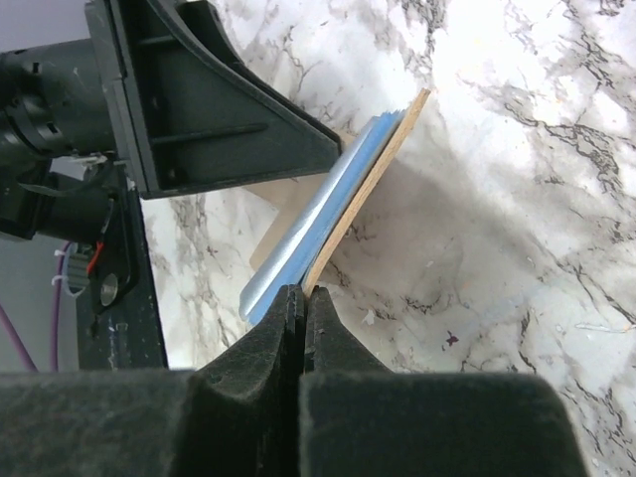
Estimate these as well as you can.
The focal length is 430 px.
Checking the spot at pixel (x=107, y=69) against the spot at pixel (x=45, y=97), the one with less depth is the spot at pixel (x=107, y=69).
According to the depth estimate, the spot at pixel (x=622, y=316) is 16.1 centimeters from the camera.
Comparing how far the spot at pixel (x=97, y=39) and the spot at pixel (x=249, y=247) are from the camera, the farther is the spot at pixel (x=249, y=247).
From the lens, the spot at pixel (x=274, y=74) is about 33.7 centimeters away.
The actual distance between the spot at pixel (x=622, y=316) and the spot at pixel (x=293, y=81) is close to 25.4 centimeters.
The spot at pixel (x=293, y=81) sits 32.0 centimeters from the camera.
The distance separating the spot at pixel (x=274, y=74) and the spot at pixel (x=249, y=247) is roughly 13.9 centimeters.
